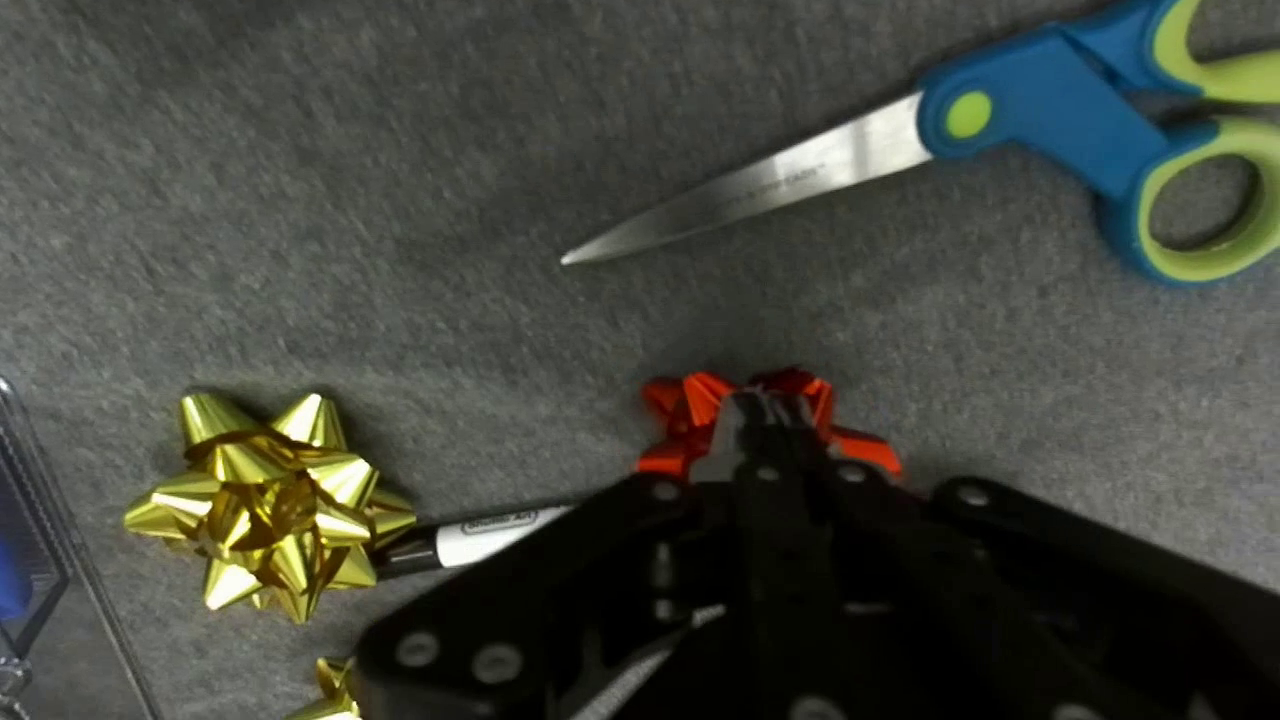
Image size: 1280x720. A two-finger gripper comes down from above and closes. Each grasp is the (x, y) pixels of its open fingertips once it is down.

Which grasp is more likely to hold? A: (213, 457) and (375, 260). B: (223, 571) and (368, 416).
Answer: B

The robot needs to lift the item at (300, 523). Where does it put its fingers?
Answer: [[183, 556], [405, 419]]

